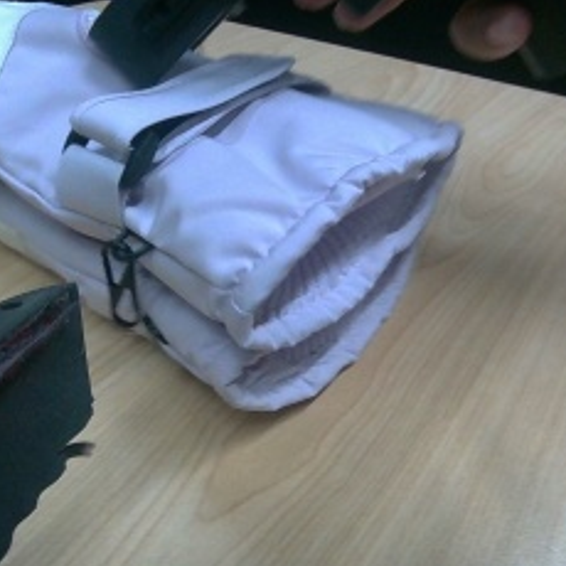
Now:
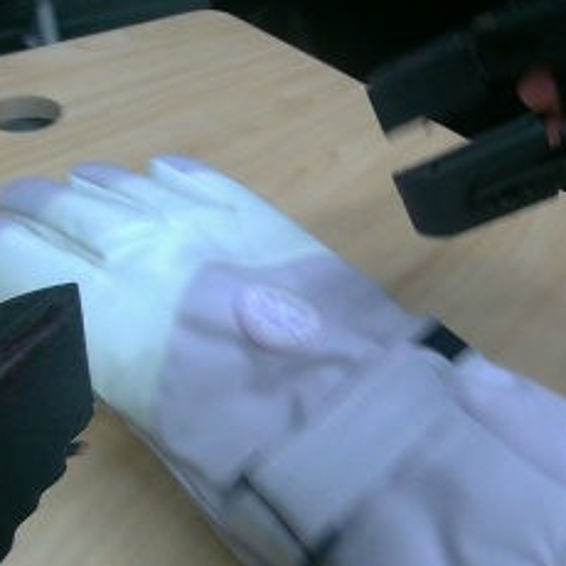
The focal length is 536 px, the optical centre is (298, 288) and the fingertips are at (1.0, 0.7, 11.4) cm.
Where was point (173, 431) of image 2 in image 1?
[1, 129]
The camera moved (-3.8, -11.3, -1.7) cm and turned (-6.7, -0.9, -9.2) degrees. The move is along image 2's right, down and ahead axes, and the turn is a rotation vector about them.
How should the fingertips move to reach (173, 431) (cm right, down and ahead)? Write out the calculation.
Same point in image 1: (1, 129)
Lens distortion: small
With the camera's turn undone = (1, 129) rotated by (6.7, 0.9, 9.2) degrees = (33, 12)
Disparity in y = 12 - 431 = -419 px
Pixels from centre = 12 - 288 = -276 px
Depth = (focal length * move down - pixels from centre * move ahead) / disparity = (536 * (-11.3) - (-276) * (-1.7)) / (-419) = (-6056.8 - 469.2) / (-419) = -6526 / (-419) = 15.6 cm
Right of the camera = (x - centre x) * depth / focal length = (173 - 298) * 15.6 / 536 = -3.6 cm
Down from the camera = (y - centre y) * depth / focal length = (431 - 288) * 15.6 / 536 = 4.2 cm
From the fingertips = (right, down, depth) - fingertips = (-3.6, 4.2, 15.6) - (1.0, 0.7, 11.4) = (-4.6, 3.5, 4.2) cm
Would the fingertips close on that exact spot? no
